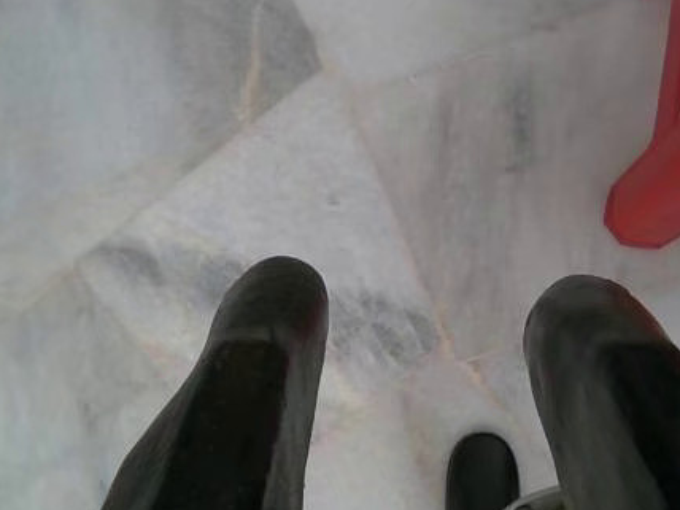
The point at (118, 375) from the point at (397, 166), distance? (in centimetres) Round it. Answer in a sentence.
The distance of the point at (118, 375) from the point at (397, 166) is about 39 cm.
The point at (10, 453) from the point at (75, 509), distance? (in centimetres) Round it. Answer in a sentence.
The distance of the point at (10, 453) from the point at (75, 509) is about 10 cm.
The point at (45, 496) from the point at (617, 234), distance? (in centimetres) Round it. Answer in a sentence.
The distance of the point at (45, 496) from the point at (617, 234) is about 67 cm.
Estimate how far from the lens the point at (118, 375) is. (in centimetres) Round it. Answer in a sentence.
From the viewpoint of this photo, the point at (118, 375) is 72 cm away.
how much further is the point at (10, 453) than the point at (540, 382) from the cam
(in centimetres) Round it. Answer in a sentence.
The additional distance from the camera to the point at (10, 453), beyond the point at (540, 382), is 63 cm.
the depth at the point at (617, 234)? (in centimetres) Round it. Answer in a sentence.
The range from the camera to the point at (617, 234) is 66 cm.
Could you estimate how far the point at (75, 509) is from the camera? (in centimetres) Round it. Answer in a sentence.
Seen from the camera, the point at (75, 509) lies at a depth of 70 cm.
